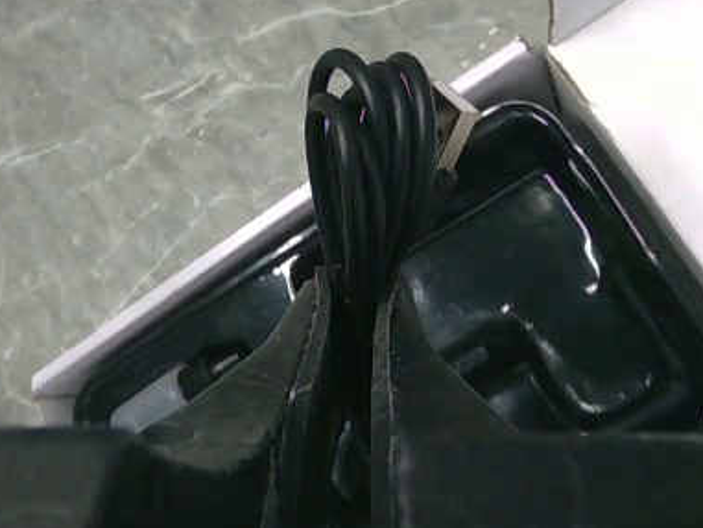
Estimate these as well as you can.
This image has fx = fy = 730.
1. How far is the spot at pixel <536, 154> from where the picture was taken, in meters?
0.226 meters, roughly.
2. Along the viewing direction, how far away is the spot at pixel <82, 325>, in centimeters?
33.6 centimeters or so.
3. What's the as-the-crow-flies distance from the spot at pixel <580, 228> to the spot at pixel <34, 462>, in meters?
Roughly 0.221 meters in a straight line.
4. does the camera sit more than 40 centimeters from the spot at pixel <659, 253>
Nope.
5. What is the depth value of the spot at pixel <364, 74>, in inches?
About 5.0 inches from the camera.
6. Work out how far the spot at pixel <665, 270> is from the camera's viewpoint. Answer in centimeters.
That's 19.1 centimeters.
